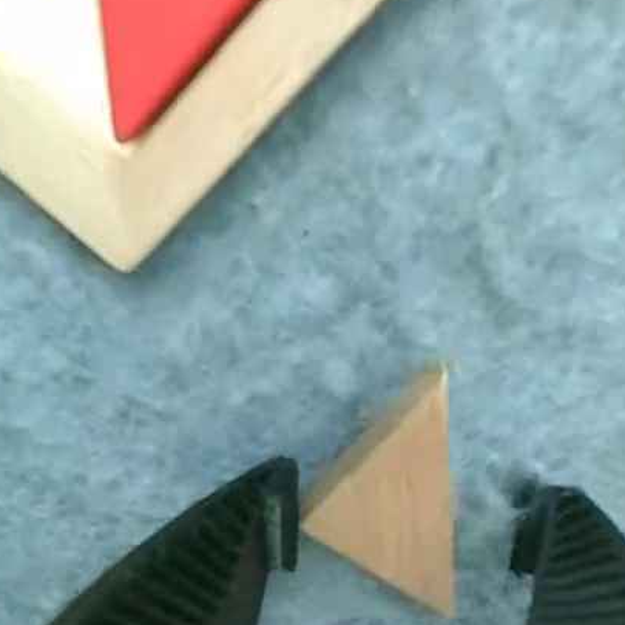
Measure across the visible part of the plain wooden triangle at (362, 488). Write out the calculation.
Real size ≈ 2.3 cm
Opposite edges: (310, 488), (452, 488)
Size in the image = 452 − 310 = 142 px
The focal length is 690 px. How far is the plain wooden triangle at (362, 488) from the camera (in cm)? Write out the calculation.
Depth = focal length × real size / size in the image = 690 × 2.3 / 142 = 11.2 cm
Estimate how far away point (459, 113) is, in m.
0.092
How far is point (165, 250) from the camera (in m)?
0.101
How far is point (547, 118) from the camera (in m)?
0.093
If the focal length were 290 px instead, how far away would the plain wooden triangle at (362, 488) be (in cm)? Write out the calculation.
Depth = focal length × real size / size in the image = 290 × 2.3 / 142 = 4.7 cm
